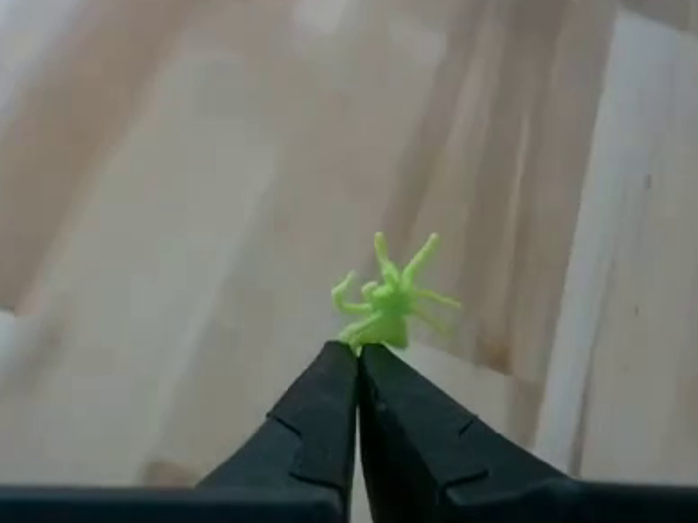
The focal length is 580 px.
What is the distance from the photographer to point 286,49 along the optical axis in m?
0.184

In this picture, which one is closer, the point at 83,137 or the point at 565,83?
the point at 83,137

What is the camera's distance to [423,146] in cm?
17.9

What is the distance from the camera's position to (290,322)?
5.92 inches

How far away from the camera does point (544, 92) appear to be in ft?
0.640

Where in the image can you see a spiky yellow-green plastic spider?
(391,297)

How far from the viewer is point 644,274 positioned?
6.89 inches

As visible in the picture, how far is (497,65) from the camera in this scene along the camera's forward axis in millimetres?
196

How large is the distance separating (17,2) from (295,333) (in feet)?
0.444

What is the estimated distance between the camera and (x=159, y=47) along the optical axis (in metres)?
0.176

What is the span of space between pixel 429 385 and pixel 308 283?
74 mm

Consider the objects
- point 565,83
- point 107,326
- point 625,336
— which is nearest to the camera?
point 107,326

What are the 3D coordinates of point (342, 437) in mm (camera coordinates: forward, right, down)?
(69, -1, 21)

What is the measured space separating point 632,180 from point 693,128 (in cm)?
3.4

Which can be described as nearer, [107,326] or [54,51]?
[107,326]

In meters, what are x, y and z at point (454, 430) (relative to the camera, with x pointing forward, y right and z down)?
(0.072, 0.013, 0.021)

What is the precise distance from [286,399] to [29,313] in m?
0.093

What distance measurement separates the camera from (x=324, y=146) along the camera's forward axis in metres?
0.173
